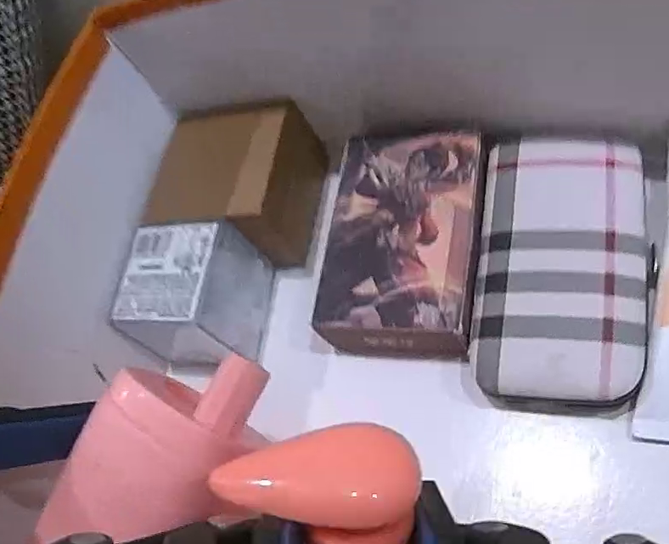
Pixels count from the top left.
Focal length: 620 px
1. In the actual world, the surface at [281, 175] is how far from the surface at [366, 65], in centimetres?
5.9 centimetres
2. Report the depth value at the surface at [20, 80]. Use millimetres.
291 millimetres
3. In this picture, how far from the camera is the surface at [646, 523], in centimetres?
18.8 centimetres
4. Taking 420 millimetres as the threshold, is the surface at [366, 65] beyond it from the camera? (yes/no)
No
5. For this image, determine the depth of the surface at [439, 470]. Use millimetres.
226 millimetres
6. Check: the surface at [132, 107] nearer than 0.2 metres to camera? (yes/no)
No
